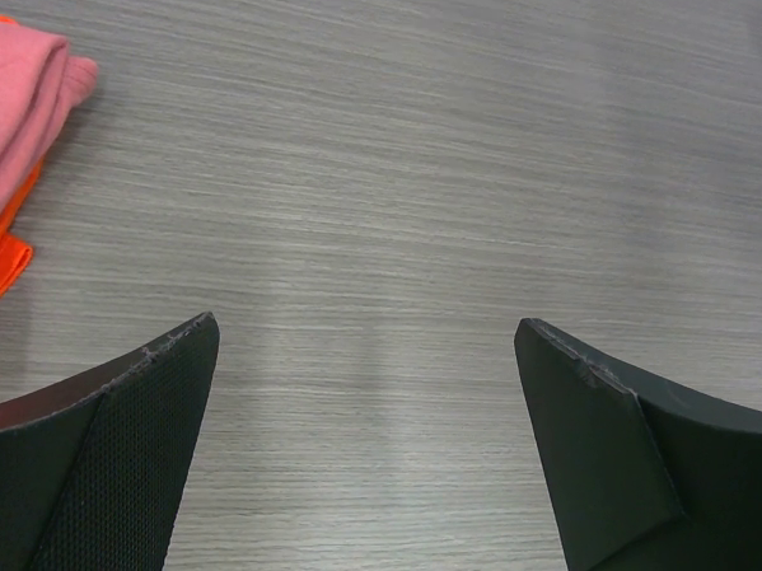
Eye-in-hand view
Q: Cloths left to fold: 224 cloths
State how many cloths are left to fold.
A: There are 224 cloths left to fold.
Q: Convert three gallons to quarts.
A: Three gallons is 12 quarts.
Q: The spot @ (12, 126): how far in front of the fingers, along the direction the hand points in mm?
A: 121 mm
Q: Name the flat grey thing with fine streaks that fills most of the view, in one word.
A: Surface
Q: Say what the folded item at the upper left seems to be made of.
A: It seems to be made of soft fabric.
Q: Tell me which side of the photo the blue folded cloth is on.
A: Left side, but it's pink, not blue.
